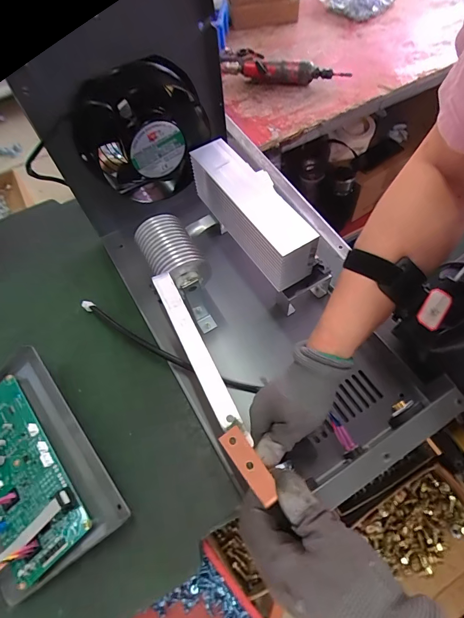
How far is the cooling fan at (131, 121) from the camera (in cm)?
43.0
